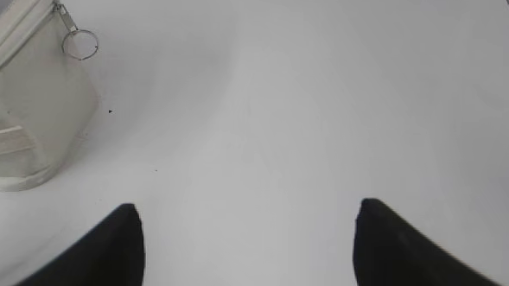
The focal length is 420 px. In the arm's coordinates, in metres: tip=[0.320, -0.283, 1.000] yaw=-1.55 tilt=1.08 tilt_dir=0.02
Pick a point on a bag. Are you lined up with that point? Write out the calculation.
Bag: pixel (35, 92)
Going straight down, the gripper lands: below the image
Offset right in the image ~ -0.159 m
Offset up in the image ~ 0.179 m
Image right, in the arm's axes = (cos(yaw), sin(yaw)) = (cos(-1.55), sin(-1.55)) = (0.021, -1.000)
Image up, in the arm's axes = (-sin(yaw), cos(yaw)) = (1.000, 0.021)
Move = offset right * image right + offset up * image up = -0.159 * (0.021, -1.000) + 0.179 * (1.000, 0.021) = (0.176, 0.163) m
New position = tip + move = (0.320, -0.283) + (0.176, 0.163) = (0.496, -0.120) m
Distance to move = sqrt(0.176**2 + 0.163**2) = 0.240 m
Lined up (within 0.02 m)? 0.240 >= 0.02, so no
